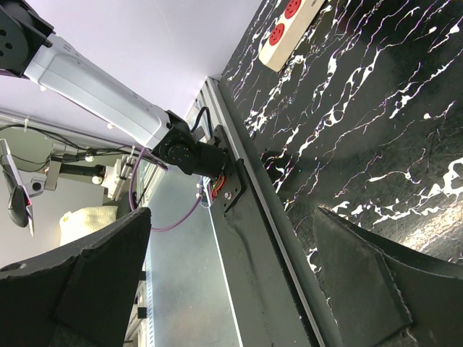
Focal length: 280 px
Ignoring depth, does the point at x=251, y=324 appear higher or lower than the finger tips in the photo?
lower
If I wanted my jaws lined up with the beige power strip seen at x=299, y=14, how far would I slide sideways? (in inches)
4.1 to the right
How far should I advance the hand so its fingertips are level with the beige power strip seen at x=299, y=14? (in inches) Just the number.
15.2
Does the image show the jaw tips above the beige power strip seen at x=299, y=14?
no
